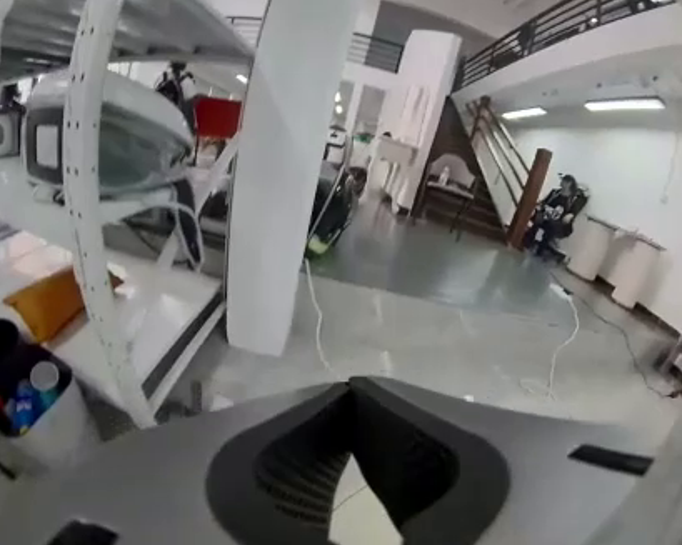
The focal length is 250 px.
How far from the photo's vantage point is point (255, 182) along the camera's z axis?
2.041 ft

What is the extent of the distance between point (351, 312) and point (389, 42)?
629.6 centimetres

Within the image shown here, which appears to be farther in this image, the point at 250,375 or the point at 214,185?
the point at 250,375

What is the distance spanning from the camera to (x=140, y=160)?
0.37 metres

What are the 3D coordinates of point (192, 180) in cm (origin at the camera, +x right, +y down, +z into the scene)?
(-38.2, -23.3, 56.6)

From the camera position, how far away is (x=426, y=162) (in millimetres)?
2315

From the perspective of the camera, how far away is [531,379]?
3.490 ft

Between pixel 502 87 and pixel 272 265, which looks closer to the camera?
pixel 272 265

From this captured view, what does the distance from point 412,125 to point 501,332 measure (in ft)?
7.98

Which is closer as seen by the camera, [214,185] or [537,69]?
[214,185]

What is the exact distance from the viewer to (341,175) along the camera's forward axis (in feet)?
2.97

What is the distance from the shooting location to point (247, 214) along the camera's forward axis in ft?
2.16

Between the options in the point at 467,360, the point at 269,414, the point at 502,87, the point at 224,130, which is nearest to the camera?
the point at 269,414

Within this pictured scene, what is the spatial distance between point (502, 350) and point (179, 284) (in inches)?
56.53

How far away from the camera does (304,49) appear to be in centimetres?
48.0

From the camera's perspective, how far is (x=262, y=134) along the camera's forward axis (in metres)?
0.57

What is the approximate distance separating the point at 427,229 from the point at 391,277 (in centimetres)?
133.1

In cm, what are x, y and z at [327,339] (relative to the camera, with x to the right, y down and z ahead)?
(-5.5, 27.9, 103.3)

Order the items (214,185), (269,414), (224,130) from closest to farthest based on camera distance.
1. (269,414)
2. (214,185)
3. (224,130)

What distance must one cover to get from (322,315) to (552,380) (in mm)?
1311

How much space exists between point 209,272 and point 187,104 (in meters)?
1.92

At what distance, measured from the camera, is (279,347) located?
0.89 meters

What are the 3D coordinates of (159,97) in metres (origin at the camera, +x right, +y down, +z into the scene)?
(-0.377, -0.358, 0.383)
